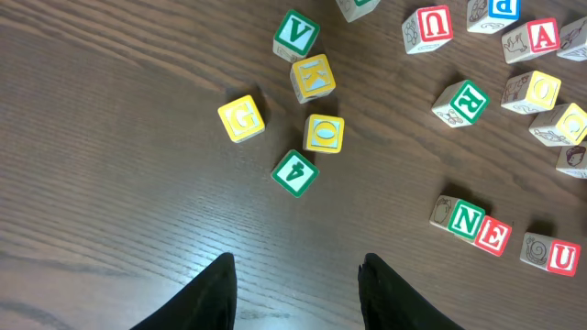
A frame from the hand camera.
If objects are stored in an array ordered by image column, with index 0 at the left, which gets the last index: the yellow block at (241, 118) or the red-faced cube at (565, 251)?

the red-faced cube

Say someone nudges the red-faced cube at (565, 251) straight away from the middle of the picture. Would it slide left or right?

right

